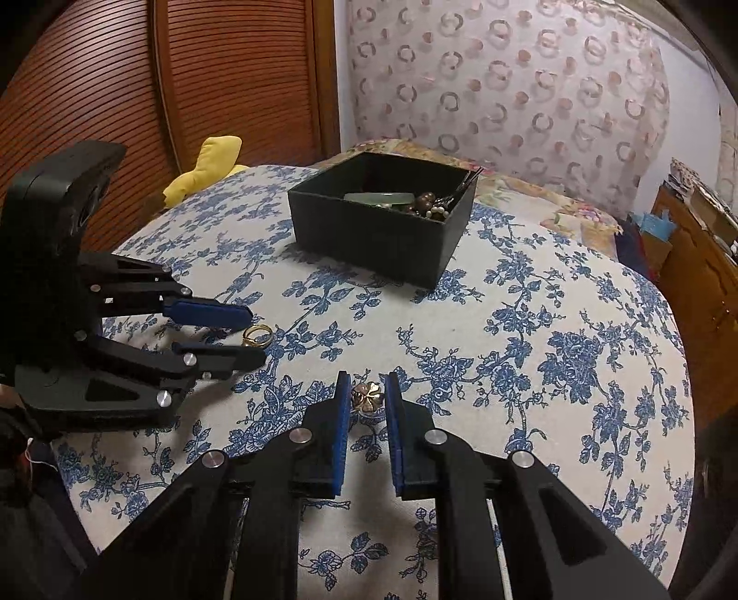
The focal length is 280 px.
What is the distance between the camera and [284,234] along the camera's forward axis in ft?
0.878

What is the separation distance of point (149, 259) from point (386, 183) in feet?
0.957

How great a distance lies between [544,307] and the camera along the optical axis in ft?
0.636

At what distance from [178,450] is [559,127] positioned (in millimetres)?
2162

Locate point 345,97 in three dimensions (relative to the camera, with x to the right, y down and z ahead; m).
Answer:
(-0.175, -1.696, 1.785)

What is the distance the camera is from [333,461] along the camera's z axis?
2.88 inches

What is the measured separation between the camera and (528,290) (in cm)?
20.6

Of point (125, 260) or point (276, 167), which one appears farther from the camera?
point (276, 167)

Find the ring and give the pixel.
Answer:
(258, 333)

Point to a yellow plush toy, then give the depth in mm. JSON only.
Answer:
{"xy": [207, 161], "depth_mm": 529}

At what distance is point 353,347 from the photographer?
0.571ft

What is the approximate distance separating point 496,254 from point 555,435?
0.169m

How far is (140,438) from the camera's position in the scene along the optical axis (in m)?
0.124

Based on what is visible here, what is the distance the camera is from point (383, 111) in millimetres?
1783

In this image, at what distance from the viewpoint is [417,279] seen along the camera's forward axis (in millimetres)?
204

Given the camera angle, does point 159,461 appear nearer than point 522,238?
Yes

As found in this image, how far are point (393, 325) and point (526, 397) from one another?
98 mm

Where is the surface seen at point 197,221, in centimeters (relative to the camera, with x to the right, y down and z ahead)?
(-22.3, -11.8, 31.1)

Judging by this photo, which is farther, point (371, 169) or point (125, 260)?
point (371, 169)
